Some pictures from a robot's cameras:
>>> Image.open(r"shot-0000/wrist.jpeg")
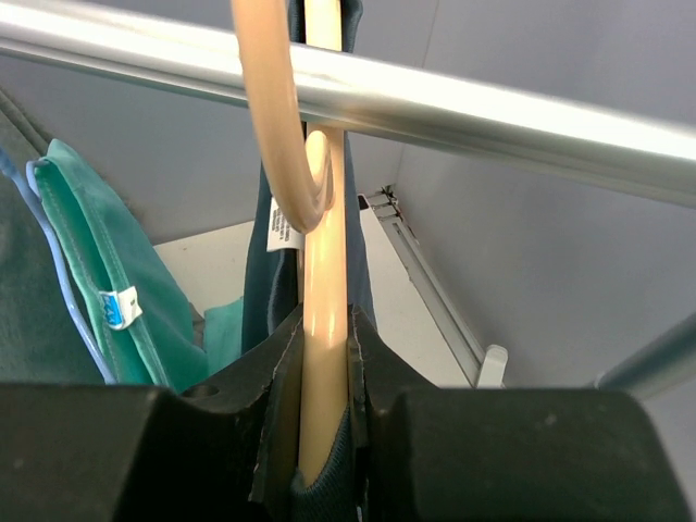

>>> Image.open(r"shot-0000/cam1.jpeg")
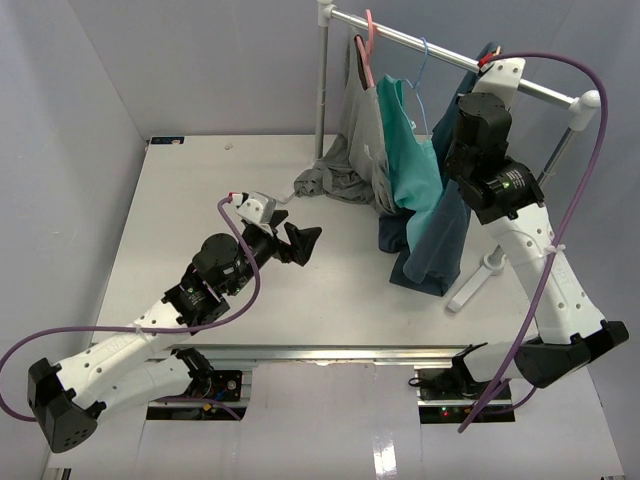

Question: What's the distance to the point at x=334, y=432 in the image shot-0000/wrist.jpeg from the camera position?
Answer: 4.2 in.

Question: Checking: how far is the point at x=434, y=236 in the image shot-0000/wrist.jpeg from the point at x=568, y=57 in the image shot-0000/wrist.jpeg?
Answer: 14.1 in.

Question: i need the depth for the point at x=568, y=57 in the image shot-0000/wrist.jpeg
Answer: 15.7 in.

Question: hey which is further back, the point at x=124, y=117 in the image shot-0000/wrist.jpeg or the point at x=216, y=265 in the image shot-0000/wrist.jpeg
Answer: The point at x=216, y=265 in the image shot-0000/wrist.jpeg.

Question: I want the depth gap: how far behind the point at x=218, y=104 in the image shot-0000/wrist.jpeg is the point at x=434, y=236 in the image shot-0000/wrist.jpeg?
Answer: 7.0 in.

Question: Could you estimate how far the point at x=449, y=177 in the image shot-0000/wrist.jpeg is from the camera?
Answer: 25.0 in.

